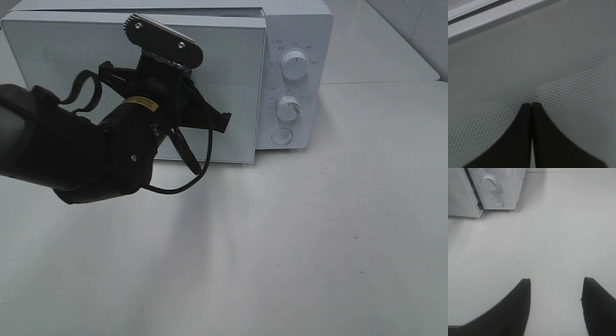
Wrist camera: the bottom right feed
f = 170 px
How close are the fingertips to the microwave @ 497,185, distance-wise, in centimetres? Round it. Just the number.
41

